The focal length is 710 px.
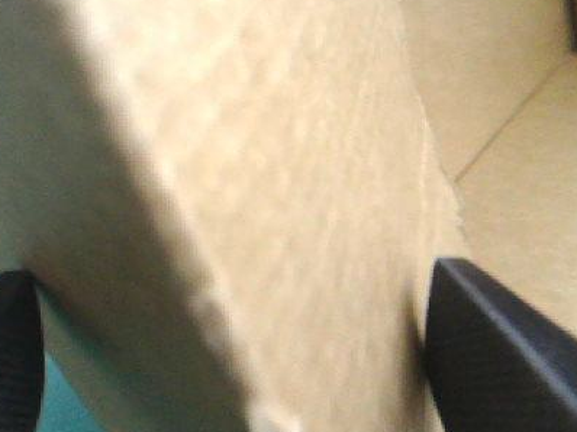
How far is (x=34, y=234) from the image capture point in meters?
0.10

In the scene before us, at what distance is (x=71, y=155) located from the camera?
0.254 ft

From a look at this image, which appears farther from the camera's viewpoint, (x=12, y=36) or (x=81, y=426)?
(x=81, y=426)

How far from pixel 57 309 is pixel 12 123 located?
0.158ft

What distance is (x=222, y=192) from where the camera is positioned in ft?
0.26

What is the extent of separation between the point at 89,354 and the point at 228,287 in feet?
0.19

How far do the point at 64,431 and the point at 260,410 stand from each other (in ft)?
1.02

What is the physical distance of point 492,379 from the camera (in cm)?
10.0

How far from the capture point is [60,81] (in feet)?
0.22

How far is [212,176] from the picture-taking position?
0.257ft

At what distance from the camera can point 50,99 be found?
72 millimetres

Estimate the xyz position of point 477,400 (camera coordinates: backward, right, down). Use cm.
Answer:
(-10.5, 2.6, 2.5)

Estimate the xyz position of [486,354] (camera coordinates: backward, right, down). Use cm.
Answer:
(-10.1, 2.6, 1.8)

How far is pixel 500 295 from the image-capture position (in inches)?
4.18

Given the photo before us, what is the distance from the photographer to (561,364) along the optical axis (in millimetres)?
89

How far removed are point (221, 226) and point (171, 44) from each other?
0.82 inches

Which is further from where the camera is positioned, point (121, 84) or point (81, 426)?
point (81, 426)

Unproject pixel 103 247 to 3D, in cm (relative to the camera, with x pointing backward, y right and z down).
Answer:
(-8.8, -2.3, 0.4)

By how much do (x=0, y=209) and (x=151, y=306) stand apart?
0.04 metres

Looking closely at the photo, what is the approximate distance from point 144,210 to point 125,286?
0.067ft
